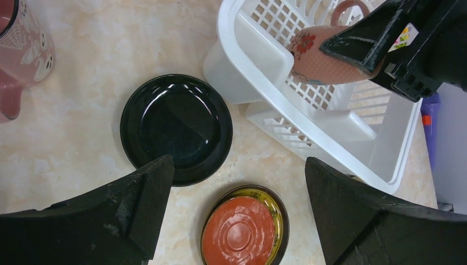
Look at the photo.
[request] L/R offset to the pink mug seen at (26,49) from the tips? Tell me briefly.
[reply] About 181 mm to the left.
[request] Is the pink mug seen at (26,49) still farther away than 50 mm along the line the tool tip is pointing? Answer yes or no.
[reply] Yes
[request] Which direction and how far sideways to align the fingertips with the white slotted dish rack seen at (344,124)? Tell me briefly.
[reply] Roughly 174 mm to the right.
[request] Looking down the gripper's axis, how far ahead of the tips is the white slotted dish rack seen at (344,124)? Tell me briefly.
[reply] I'd say 179 mm.
